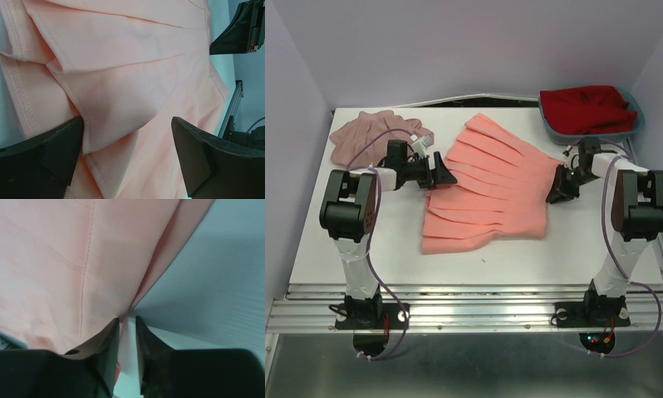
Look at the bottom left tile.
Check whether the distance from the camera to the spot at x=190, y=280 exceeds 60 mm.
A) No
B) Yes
B) Yes
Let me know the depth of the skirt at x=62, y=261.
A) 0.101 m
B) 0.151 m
B) 0.151 m
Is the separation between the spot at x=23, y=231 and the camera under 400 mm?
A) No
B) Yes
B) Yes
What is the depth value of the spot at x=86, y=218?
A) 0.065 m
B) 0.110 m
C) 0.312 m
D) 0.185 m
B) 0.110 m
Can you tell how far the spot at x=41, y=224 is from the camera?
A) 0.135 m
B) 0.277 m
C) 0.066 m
A) 0.135 m
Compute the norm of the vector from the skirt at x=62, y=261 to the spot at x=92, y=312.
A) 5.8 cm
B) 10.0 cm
A) 5.8 cm
